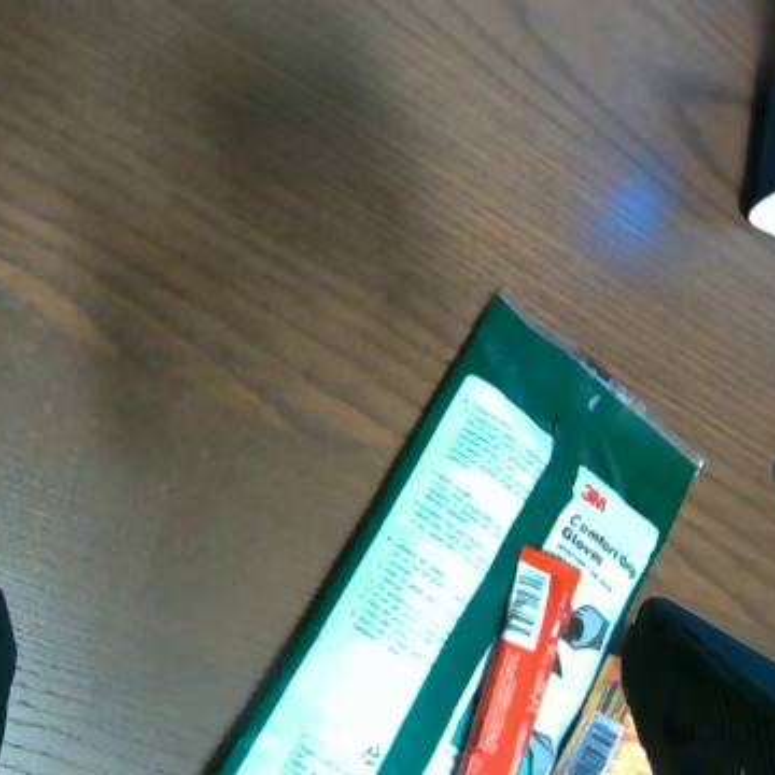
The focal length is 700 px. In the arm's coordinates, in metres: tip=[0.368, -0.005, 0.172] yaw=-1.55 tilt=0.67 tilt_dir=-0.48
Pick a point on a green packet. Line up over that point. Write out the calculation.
Green packet: pixel (468, 537)
Where the gripper would land: (147, 532)
Offset right in the picture ≈ 0.130 m
Offset up in the picture ≈ -0.003 m
Picture right, in the arm's axes = (cos(yaw), sin(yaw)) = (cos(-1.55), sin(-1.55)) = (0.021, -1.000)
Picture up, in the arm's axes = (-sin(yaw), cos(yaw)) = (1.000, 0.021)
Move = offset right × picture right + offset up × picture up = 0.130 × (0.021, -1.000) + (-0.003) × (1.000, 0.021) = (0.000, -0.130) m
New position = tip + move = (0.368, -0.005) + (0.000, -0.130) = (0.368, -0.135) m
Length of the move = √(0.000² + (-0.130)²) = 0.130 m
Lined up before moving (within 0.02 m)? 0.130 ≥ 0.02, so no
